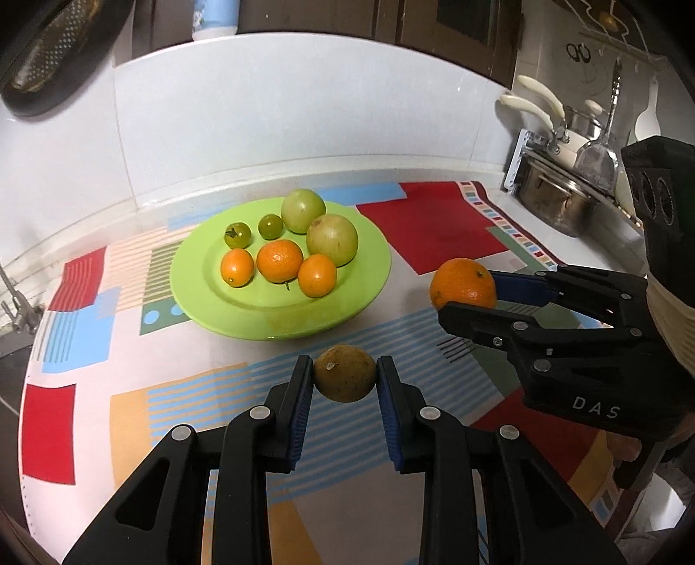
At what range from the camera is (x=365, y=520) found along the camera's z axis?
4.42 inches

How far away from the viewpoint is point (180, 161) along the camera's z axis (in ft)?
0.847

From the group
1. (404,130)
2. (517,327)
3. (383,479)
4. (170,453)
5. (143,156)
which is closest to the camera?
(170,453)

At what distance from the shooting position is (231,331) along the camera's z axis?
179mm

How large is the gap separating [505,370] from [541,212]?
0.439 m

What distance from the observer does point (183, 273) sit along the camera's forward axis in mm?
219

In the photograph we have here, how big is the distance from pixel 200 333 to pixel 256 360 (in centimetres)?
5.7

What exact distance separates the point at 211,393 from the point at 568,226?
65.1 cm

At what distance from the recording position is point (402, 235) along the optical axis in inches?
12.42

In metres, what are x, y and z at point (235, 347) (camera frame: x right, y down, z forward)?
(-0.083, 0.040, 0.190)

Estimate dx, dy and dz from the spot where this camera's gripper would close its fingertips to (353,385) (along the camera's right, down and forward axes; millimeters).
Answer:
(4, 3, -24)

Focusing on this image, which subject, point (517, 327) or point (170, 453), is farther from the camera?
point (517, 327)

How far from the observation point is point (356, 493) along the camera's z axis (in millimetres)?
125

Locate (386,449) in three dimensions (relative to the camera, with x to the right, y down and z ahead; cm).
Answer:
(2.6, 9.6, 14.6)

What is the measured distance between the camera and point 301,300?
0.222 metres

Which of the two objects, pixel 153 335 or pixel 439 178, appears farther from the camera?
pixel 439 178

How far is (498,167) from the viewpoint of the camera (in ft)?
1.625

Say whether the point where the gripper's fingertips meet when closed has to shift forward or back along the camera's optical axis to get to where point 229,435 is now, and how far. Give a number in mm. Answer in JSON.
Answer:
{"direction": "back", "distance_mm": 66}

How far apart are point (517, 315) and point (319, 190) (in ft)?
1.046

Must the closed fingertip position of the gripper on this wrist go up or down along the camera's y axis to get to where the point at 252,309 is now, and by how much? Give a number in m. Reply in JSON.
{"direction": "up", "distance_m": 0.023}

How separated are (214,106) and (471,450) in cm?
37.2

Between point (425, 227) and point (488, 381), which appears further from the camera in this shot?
point (425, 227)

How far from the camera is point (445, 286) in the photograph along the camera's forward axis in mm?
140

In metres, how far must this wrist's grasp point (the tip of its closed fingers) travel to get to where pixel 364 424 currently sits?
0.056

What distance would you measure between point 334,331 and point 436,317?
0.092 m

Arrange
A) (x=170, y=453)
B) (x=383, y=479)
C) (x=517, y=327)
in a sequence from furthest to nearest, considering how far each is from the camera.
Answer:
(x=383, y=479) → (x=517, y=327) → (x=170, y=453)

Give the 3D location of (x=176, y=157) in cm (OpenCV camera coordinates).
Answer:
(-21.0, -17.1, 25.2)
